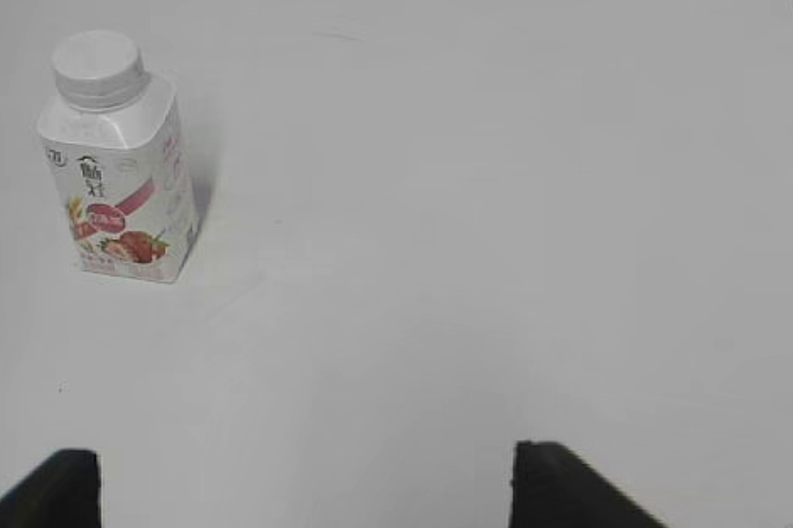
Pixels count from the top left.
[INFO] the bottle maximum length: 13.0cm.
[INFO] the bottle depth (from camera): 37.7cm.
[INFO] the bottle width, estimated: 6.2cm.
